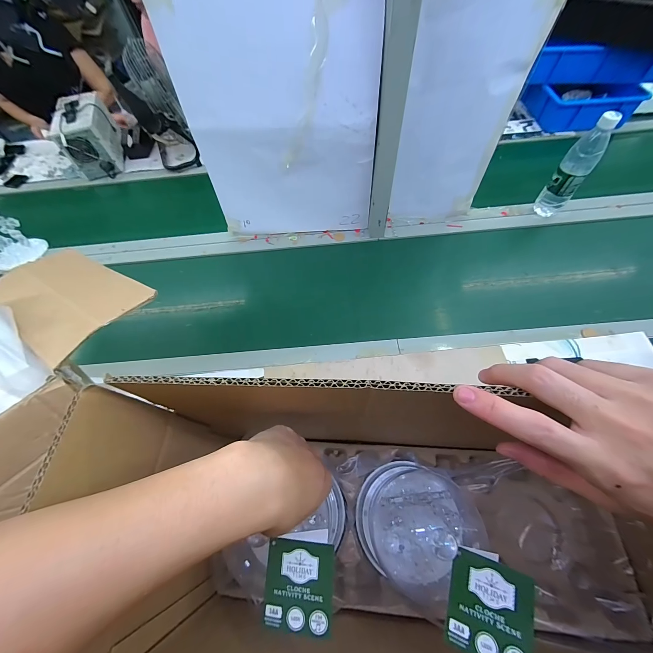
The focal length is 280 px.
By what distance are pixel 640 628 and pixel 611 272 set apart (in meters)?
0.640

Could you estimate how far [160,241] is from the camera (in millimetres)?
821

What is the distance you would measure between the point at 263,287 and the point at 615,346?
80.5 cm

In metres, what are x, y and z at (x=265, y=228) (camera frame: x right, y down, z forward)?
(-0.170, -0.272, 0.778)

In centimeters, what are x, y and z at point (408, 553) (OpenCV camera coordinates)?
(10.9, 30.5, 37.6)

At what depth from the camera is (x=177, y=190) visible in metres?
1.069

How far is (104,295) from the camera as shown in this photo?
30.7 cm

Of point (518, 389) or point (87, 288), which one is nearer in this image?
point (518, 389)

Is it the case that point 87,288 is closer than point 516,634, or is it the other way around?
point 516,634

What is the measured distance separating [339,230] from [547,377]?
684 millimetres

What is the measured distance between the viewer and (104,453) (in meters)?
0.218

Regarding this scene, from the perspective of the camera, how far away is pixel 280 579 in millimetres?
262

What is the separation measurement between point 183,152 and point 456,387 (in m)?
1.252

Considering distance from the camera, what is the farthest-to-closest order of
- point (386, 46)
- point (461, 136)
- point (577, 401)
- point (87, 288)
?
1. point (461, 136)
2. point (386, 46)
3. point (87, 288)
4. point (577, 401)

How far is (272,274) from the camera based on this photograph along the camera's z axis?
79.4 cm

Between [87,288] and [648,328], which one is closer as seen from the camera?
[87,288]

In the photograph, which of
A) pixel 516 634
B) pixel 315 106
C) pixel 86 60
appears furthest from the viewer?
pixel 86 60

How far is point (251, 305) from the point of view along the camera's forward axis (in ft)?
2.632

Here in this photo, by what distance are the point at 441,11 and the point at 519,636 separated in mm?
802

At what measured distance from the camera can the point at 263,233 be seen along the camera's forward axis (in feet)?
2.576

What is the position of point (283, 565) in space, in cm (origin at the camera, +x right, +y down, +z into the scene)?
(-4.1, 22.6, 26.6)

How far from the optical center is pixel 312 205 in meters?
0.740

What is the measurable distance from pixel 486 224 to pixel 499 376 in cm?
71.0
